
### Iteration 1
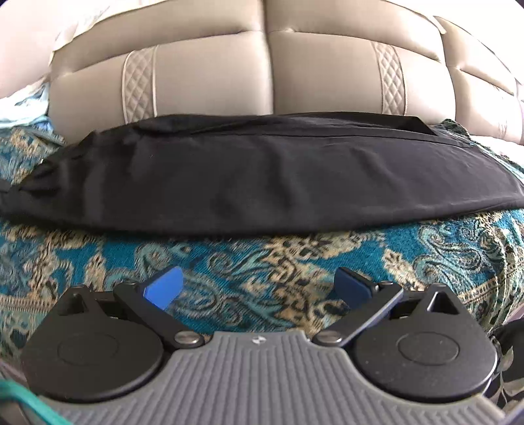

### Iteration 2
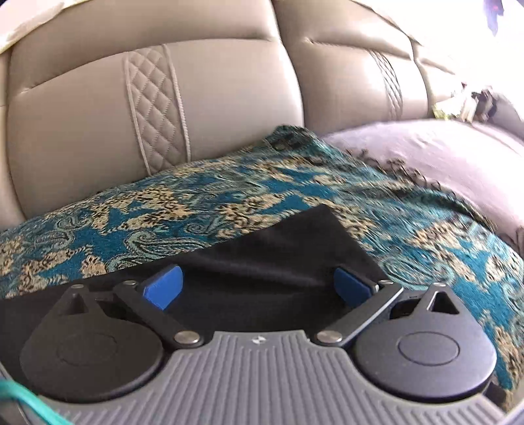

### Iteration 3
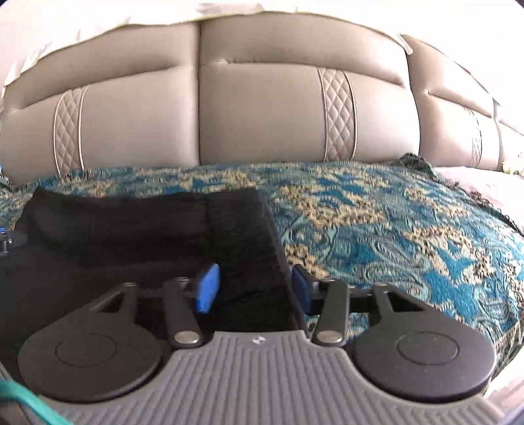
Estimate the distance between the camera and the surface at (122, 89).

about 17.8 inches

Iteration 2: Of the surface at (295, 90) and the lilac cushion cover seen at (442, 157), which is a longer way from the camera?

the surface at (295, 90)

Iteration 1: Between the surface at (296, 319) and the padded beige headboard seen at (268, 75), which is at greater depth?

the padded beige headboard seen at (268, 75)

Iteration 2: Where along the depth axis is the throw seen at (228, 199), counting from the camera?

about 9.6 inches

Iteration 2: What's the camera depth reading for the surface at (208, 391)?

about 1.5 inches

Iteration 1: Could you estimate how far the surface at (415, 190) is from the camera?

about 7.9 inches

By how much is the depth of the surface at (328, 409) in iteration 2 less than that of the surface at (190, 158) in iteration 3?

19.6 inches

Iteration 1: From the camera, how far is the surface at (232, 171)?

about 8.3 inches

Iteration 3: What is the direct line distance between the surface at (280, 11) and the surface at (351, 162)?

about 17.2 inches

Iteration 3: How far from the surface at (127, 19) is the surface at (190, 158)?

about 17.0 inches

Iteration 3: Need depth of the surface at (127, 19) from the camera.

about 16.3 inches

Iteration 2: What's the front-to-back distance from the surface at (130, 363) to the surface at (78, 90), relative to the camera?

about 9.9 inches

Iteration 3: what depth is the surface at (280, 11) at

about 18.7 inches

